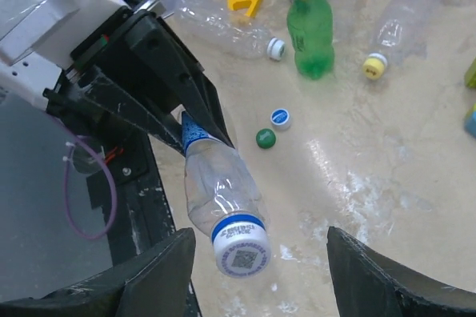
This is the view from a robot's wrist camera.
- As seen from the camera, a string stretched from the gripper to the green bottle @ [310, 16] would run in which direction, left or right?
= right
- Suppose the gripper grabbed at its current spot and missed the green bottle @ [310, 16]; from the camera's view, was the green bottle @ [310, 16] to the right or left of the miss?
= right
